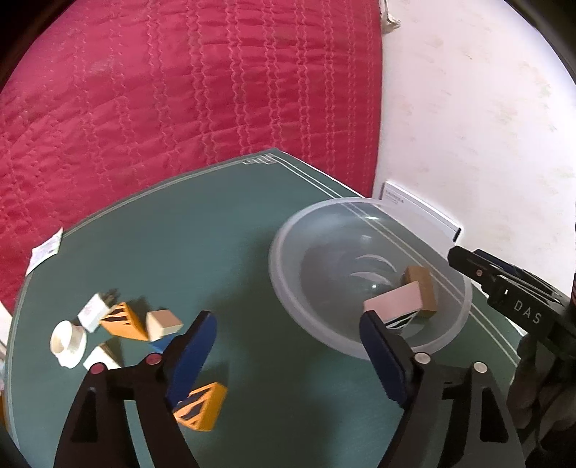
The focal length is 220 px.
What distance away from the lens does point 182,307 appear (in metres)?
0.214

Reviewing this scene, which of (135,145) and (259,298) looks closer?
(259,298)

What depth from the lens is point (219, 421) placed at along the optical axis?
0.435 ft

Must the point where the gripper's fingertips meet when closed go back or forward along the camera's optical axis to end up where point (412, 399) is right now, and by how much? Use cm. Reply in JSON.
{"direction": "back", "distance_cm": 8.0}

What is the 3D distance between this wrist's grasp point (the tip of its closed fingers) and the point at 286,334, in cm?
7.3

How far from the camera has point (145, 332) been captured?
18.3 centimetres

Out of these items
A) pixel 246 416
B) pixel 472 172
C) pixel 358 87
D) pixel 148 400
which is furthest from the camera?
pixel 358 87

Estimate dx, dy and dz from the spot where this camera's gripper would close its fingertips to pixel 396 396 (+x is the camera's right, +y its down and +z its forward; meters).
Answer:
(0.038, 0.015, -0.071)

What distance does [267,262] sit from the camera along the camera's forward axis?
26.0 centimetres

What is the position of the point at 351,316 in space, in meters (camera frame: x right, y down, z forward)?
(0.059, 0.061, 0.201)

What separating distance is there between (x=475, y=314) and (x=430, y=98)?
74.7 centimetres

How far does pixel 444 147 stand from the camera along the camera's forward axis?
22.47 inches

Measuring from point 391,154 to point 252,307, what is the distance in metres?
0.875

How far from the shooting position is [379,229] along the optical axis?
11.63 inches

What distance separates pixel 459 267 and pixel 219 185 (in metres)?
0.420

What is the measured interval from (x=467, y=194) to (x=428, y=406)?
2.679ft

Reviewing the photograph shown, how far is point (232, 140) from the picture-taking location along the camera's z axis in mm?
530

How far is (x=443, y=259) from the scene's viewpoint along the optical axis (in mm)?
238

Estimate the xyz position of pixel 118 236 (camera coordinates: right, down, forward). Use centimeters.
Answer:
(-31.0, -3.1, 31.4)

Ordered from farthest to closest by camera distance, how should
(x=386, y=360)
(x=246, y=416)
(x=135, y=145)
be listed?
(x=135, y=145), (x=246, y=416), (x=386, y=360)

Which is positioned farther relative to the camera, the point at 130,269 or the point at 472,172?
the point at 472,172

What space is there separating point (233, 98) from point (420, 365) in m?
0.623

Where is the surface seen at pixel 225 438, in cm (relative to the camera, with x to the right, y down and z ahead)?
(-5.0, 14.3, 12.2)

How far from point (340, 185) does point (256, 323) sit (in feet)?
0.993

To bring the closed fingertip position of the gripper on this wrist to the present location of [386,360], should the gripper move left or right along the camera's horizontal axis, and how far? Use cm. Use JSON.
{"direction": "right", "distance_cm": 3.8}

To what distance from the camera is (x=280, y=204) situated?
1.153ft
